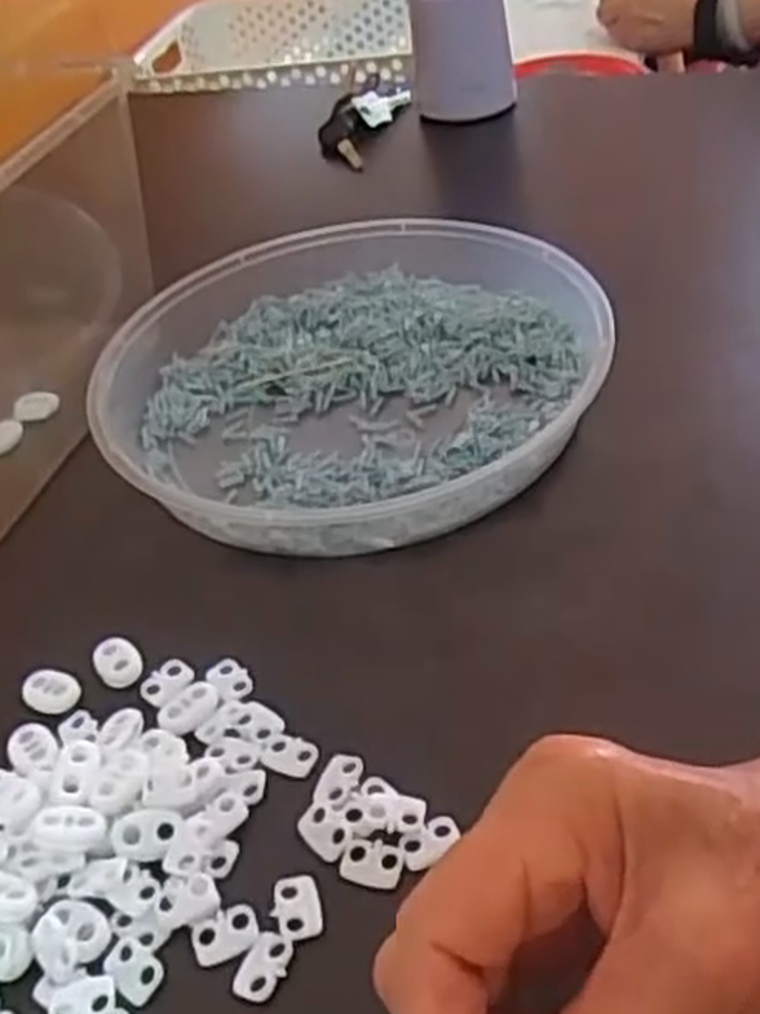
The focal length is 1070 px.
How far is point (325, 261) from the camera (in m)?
0.480
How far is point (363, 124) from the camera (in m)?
0.763
